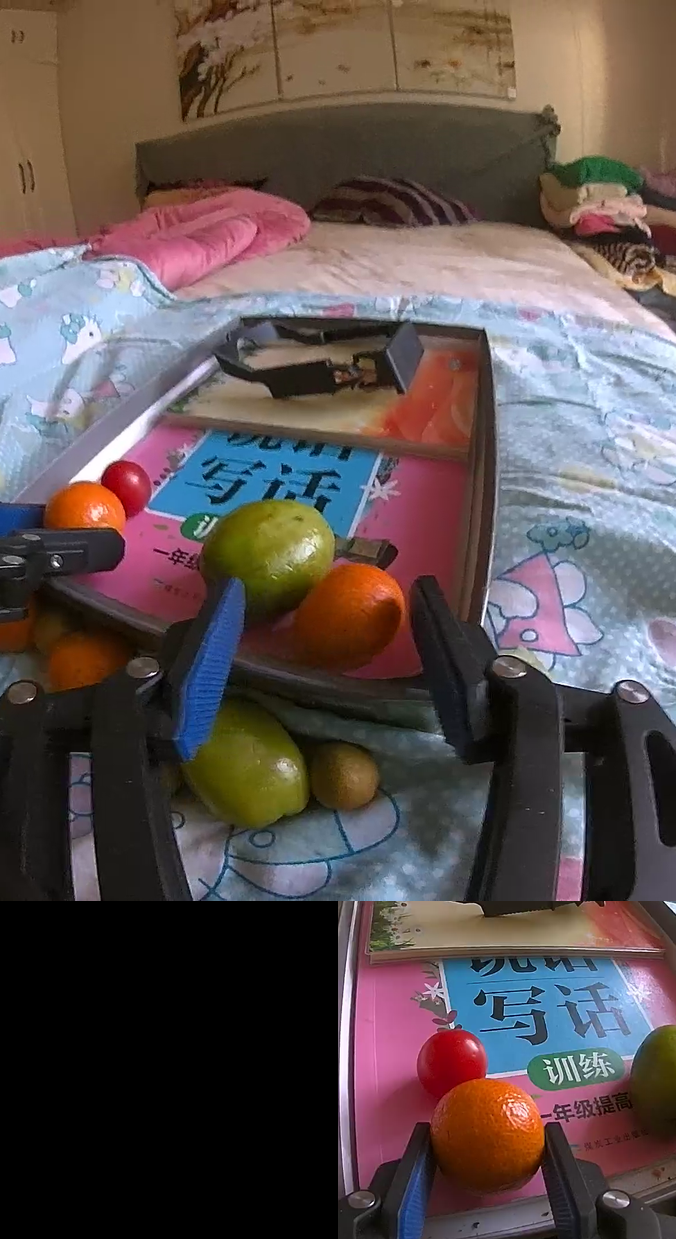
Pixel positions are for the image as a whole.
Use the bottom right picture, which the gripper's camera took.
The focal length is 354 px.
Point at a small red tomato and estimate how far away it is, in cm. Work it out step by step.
Location: (450, 1061)
Edges: (418, 1075), (481, 1044)
Span in the image = √((481 − 418)² + (1075 − 1044)²) = 70 px
True span ≈ 2.8 cm
Distance = focal length × true span / span in the image = 354 × 2.8 / 70 = 14.2 cm
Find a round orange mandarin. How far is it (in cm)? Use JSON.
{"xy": [488, 1132], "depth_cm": 9.9}
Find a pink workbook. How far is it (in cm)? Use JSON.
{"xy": [391, 1040], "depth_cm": 16.2}
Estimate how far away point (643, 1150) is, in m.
0.143
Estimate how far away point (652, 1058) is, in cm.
13.9
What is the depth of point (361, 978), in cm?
18.4
